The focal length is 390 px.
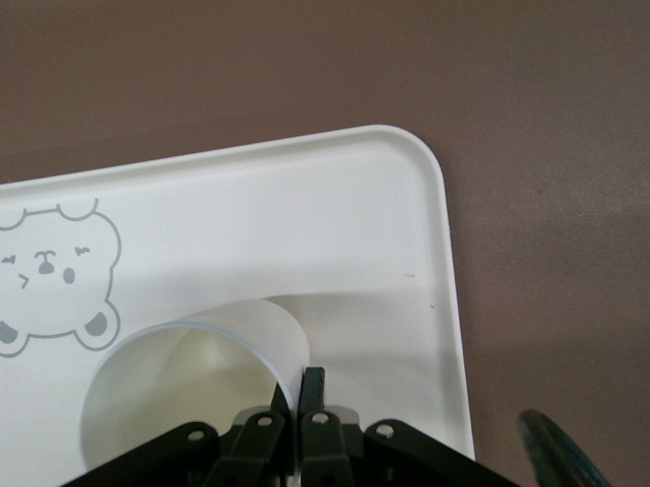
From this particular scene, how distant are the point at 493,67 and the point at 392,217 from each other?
0.09 m

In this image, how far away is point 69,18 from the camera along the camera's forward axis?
0.788 feet

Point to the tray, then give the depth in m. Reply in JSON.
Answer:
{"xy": [305, 213], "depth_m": 0.211}

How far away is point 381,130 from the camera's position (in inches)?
7.74

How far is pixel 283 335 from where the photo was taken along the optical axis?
0.16 metres

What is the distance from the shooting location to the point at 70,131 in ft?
0.78

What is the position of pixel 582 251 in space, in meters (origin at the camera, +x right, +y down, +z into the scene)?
(0.126, 0.003, 0.192)

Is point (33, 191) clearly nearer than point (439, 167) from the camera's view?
No

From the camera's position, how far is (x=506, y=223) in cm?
19.8

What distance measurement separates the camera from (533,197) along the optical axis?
196 mm

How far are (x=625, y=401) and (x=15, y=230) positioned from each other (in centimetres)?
34.9

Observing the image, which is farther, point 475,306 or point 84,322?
point 84,322

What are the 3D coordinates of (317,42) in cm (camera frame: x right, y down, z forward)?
(-0.6, -11.2, 21.5)

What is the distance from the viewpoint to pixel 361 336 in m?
0.21

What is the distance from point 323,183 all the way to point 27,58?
207 mm

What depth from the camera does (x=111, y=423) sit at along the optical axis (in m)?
0.14

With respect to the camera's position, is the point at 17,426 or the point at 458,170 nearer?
the point at 458,170

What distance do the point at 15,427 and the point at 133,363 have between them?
16.1 centimetres
